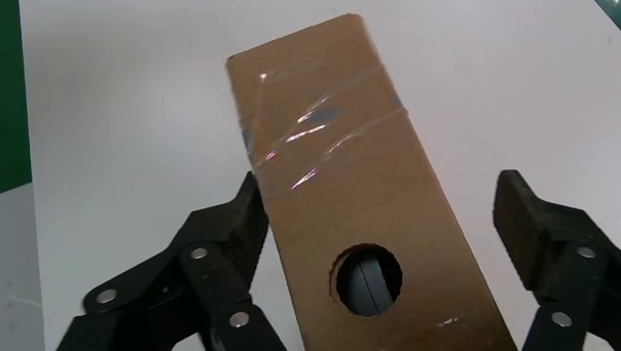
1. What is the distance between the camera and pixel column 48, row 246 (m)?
0.43 m
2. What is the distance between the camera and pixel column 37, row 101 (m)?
0.49 m
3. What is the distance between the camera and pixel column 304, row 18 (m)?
0.48 m
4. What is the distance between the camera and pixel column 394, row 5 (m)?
0.47 m
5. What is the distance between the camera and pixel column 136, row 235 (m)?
0.42 m
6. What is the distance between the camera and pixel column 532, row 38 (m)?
0.43 m
